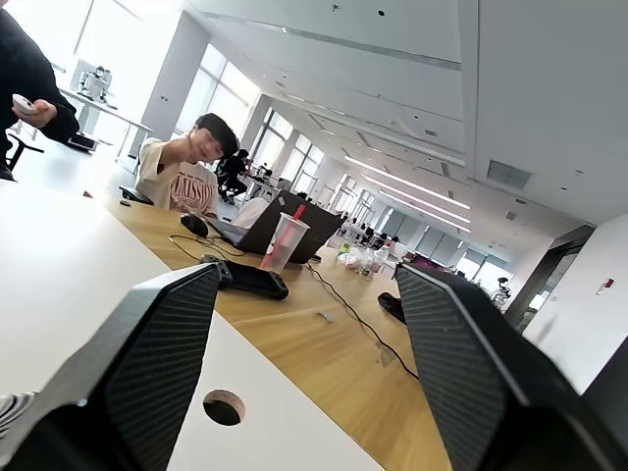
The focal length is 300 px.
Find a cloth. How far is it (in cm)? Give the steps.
Location: (183, 186)
Opposite edges: (140, 168), (217, 187)
Apparent span = √((217 − 140)² + (187 − 168)²) = 79 px
Real span ≈ 36.2 cm
Distance = focal length × real span / apparent span = 300 × 36.2 / 79 = 137.5 cm
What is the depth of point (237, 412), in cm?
33.0
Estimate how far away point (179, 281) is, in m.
0.08
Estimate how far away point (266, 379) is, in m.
0.41
